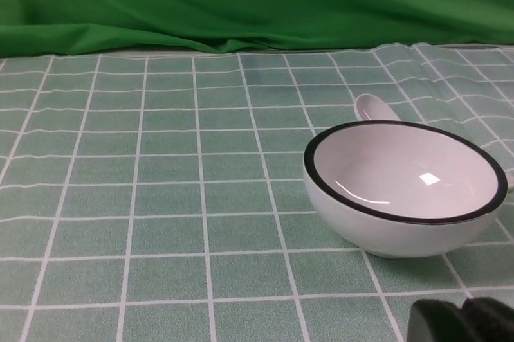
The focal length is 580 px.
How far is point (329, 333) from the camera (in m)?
0.30
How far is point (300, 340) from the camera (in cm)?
29.6
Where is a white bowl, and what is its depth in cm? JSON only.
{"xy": [403, 189], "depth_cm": 36.7}
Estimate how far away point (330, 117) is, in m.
0.50
